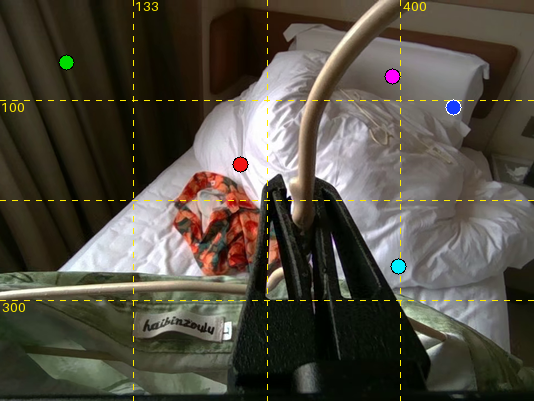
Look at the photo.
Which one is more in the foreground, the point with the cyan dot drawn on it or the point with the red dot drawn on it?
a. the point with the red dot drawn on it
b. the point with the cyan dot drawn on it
b
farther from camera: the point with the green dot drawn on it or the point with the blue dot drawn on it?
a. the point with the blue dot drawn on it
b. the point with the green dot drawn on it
b
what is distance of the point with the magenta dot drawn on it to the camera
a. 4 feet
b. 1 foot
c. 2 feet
a
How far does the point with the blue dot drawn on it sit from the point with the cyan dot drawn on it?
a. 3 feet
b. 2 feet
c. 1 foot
b
